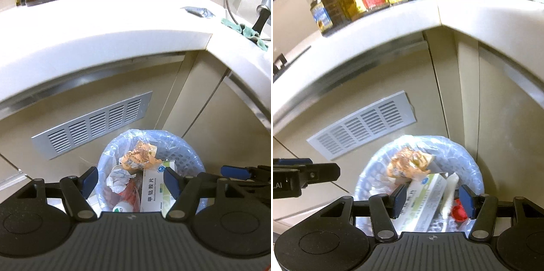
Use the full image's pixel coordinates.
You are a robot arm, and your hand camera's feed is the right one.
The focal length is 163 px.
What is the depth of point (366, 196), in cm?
30.2
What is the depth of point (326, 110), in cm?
23.8
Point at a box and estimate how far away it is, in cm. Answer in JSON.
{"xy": [424, 198], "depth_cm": 26.6}
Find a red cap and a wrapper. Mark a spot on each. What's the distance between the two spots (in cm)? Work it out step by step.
Red cap: at (458, 212), depth ≈ 28.0 cm
Wrapper: at (409, 165), depth ≈ 30.3 cm
Offset in the image plane ≈ 12.5 cm
Depth offset = 30.3 - 28.0 = 2.3 cm
Distance = √(offset in the image plane² + depth offset²) = √(12.5² + 2.3²) = 12.7 cm
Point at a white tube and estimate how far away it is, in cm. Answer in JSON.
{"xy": [450, 194], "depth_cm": 29.9}
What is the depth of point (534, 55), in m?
0.07
